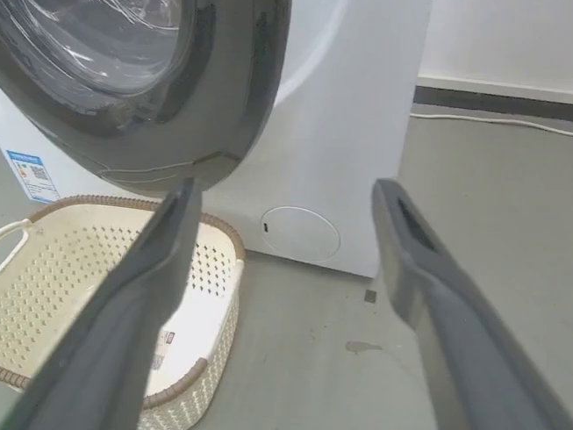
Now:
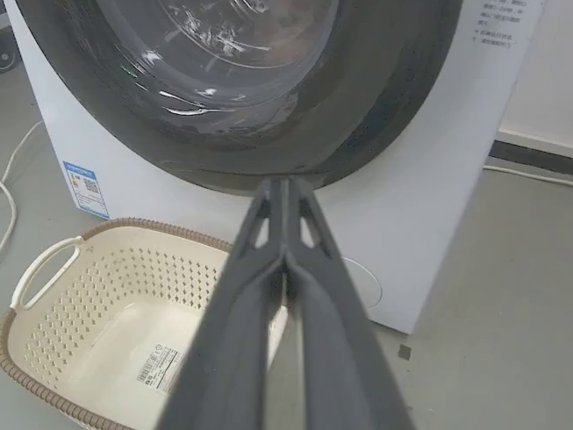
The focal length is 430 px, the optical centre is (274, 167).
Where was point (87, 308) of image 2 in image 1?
[45, 293]
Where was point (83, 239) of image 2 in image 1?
[31, 221]
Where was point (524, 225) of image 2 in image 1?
[478, 166]
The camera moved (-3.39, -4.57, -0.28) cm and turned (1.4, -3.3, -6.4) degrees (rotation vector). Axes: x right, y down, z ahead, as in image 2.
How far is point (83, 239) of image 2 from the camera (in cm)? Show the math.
Match in image 1: (31, 221)
Lens distortion: small
Corrected for the turn = (31, 221) rotated by (-1.4, 3.3, 6.4) degrees = (57, 205)
Disparity in y = 205 − 239 = -34 px
Pixels from centre = 205 − 167 = 38 px
Depth = (focal length × move down − pixels from centre × move ahead) / disparity = (430 × (-4.57) − 38 × (-0.28)) / (-34) = (-1965.1 − (-10.64)) / (-34) = -1954.46 / (-34) = 57.5 cm
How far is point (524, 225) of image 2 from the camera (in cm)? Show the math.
Match in image 1: (478, 166)
Lens distortion: small
Corrected for the turn = (478, 166) rotated by (-1.4, 3.3, 6.4) degrees = (508, 201)
Disparity in y = 201 − 225 = -24 px
Pixels from centre = 201 − 167 = 34 px
Depth = (focal length × move down − pixels from centre × move ahead) / disparity = (430 × (-4.57) − 34 × (-0.28)) / (-24) = (-1965.1 − (-9.52)) / (-24) = -1955.58 / (-24) = 81.5 cm
